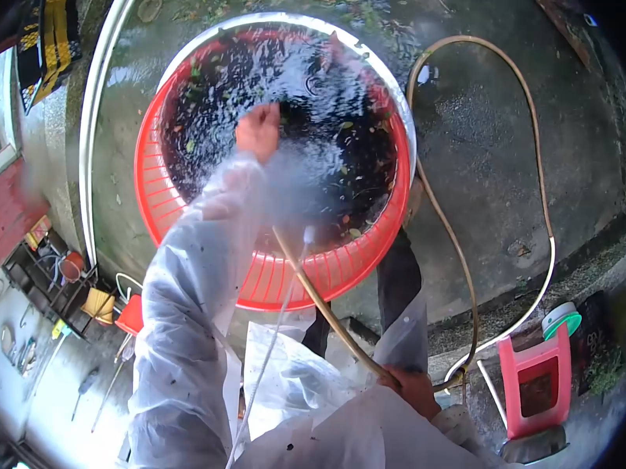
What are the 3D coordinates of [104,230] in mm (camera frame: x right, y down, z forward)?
(-1454, -46, 1215)

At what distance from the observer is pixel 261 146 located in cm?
34.1

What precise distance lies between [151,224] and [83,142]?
89.5cm

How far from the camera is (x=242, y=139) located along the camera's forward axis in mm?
344

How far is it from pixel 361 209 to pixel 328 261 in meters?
0.17

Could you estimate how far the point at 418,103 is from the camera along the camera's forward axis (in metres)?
0.51

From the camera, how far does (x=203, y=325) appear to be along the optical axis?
24.5cm

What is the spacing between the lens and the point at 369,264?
524mm

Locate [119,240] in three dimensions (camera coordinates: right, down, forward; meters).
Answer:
(-1.306, 0.029, 1.244)

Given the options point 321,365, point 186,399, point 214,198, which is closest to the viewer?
point 186,399

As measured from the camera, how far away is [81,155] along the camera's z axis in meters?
0.77

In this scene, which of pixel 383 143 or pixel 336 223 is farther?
pixel 336 223

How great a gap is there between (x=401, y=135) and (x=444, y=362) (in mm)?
1098

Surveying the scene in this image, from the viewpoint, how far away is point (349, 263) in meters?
0.58

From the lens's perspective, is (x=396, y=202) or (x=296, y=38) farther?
(x=396, y=202)

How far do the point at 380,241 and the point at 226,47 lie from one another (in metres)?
0.53

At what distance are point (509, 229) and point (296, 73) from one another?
82.8 centimetres

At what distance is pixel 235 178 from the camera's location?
31.7cm

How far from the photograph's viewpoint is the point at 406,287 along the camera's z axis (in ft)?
1.81

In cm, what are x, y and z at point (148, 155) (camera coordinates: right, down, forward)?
(-42.5, -21.4, 49.7)

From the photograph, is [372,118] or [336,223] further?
[336,223]

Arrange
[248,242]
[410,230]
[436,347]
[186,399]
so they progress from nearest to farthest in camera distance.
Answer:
[186,399]
[248,242]
[410,230]
[436,347]

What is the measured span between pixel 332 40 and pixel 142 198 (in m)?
0.58
